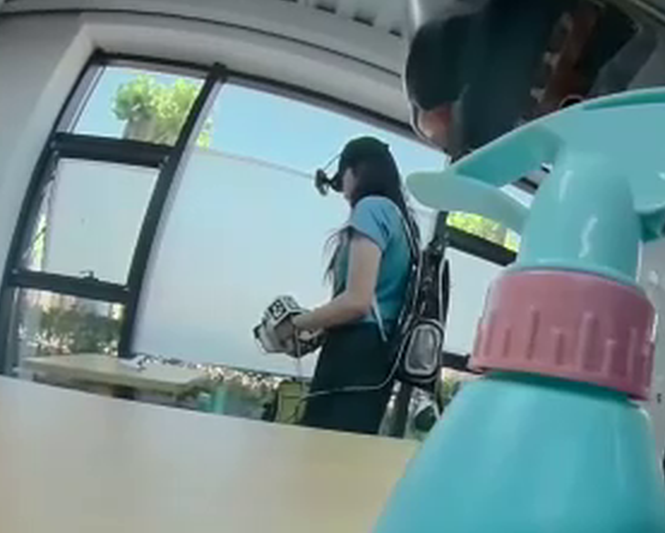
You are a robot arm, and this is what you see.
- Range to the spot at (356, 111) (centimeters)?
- 266.4 centimeters
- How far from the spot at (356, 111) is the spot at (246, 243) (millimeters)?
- 1156 millimeters
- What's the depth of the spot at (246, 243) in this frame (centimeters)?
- 243.4 centimeters
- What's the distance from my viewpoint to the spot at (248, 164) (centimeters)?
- 255.5 centimeters
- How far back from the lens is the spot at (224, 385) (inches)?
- 88.0 inches
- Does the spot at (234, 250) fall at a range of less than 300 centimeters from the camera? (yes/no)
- Yes
